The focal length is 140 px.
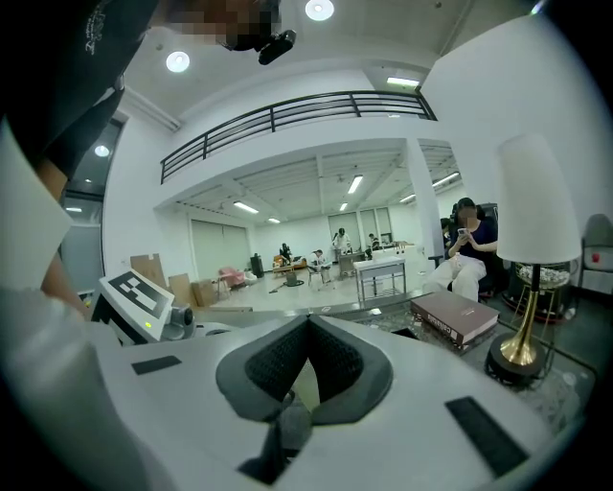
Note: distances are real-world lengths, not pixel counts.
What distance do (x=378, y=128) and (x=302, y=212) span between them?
3547 mm

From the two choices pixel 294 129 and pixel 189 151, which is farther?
pixel 189 151

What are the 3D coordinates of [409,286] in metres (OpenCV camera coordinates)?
(2.136, 0.879, 2.630)

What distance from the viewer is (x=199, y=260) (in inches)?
149.39

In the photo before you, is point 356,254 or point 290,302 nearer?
point 290,302

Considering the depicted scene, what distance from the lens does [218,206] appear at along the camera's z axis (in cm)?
403.8

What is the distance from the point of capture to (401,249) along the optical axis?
436.4cm

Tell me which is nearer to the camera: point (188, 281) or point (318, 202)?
point (188, 281)

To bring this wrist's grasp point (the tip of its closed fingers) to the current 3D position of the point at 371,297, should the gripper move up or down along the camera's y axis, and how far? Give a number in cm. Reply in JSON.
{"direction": "down", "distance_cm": 77.3}

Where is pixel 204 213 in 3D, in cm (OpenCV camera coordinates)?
(-331.3, -99.7, 405.1)

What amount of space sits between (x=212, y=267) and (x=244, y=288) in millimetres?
1333

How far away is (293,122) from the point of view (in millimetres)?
2090

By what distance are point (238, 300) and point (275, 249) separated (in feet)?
8.10

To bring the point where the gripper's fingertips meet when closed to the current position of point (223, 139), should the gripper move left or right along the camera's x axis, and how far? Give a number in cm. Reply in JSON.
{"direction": "left", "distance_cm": 164.6}

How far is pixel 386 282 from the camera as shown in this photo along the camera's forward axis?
231.8 cm

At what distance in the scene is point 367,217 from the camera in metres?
5.28

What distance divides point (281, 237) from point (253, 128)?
12.428 ft

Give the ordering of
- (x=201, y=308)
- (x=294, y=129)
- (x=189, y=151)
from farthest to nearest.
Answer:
(x=201, y=308), (x=189, y=151), (x=294, y=129)

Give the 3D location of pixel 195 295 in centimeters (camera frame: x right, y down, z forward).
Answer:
(-298.6, 137.4, 320.6)

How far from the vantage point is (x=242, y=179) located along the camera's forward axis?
2895 millimetres

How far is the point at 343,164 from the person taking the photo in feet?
9.78

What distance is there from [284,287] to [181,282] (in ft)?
9.37

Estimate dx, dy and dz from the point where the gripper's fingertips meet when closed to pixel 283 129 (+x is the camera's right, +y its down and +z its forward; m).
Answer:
(-0.383, -1.865, 1.832)

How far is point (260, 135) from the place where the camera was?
7.160 ft

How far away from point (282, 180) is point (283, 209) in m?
1.74

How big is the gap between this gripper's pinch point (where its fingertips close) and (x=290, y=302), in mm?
3184

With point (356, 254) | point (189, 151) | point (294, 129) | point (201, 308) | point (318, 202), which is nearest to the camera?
point (294, 129)
